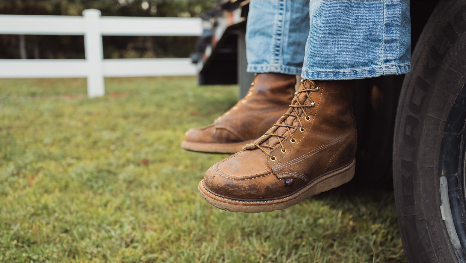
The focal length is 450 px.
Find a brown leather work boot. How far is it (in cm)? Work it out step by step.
Position in the image: (291, 154)
Edge pixels: (218, 207), (351, 109)
Size in the image = sqrt((351 - 218)**2 + (207 - 109)**2) = 165 px
True size ~ 31.5 cm
Depth = focal length * true size / size in the image = 450 * 31.5 / 165 = 85.9 cm
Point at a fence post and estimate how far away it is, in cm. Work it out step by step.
Position in the image: (93, 53)
Edge pixels: (91, 9), (96, 96)
Size in the image = sqrt((96 - 91)**2 + (96 - 9)**2) = 87 px
True size ~ 69.2 cm
Depth = focal length * true size / size in the image = 450 * 69.2 / 87 = 357.9 cm
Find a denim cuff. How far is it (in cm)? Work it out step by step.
Position in the image: (355, 73)
Edge pixels: (302, 77), (410, 69)
Size in the image = sqrt((410 - 302)**2 + (77 - 69)**2) = 108 px
True size ~ 19.4 cm
Depth = focal length * true size / size in the image = 450 * 19.4 / 108 = 80.8 cm
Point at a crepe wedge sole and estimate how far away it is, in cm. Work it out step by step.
Position in the image: (281, 202)
Edge pixels: (214, 206), (353, 175)
Size in the image = sqrt((353 - 214)**2 + (206 - 175)**2) = 142 px
True size ~ 27.0 cm
Depth = focal length * true size / size in the image = 450 * 27.0 / 142 = 85.6 cm
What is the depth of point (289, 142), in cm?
85.1
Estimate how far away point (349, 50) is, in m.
0.784
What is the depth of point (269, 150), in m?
0.851
